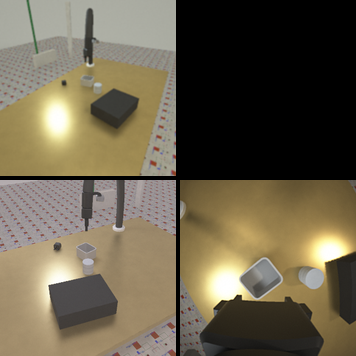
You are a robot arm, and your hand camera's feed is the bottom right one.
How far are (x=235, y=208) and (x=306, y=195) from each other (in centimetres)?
26.0

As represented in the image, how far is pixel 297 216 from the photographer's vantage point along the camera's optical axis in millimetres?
327

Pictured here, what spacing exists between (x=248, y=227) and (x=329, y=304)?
419mm

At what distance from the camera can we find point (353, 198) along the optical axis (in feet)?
1.051

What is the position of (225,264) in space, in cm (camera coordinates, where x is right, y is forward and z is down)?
(-13.9, 33.8, -1.2)

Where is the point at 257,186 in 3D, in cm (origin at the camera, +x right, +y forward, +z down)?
(-3.5, 30.8, -28.8)

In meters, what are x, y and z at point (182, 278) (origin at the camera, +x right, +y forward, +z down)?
(-0.338, 0.337, 0.042)

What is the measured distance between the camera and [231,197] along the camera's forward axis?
310 millimetres

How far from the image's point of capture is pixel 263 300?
1.175 ft

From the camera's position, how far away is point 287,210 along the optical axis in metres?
0.324

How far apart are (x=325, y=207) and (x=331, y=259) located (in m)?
0.197

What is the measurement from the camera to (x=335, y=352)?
42.4 centimetres

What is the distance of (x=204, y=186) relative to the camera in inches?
11.60

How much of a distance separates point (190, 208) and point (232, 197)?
0.180 m

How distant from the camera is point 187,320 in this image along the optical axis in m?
1.088

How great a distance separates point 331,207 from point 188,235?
55.7 centimetres

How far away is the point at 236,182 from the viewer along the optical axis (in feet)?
0.988
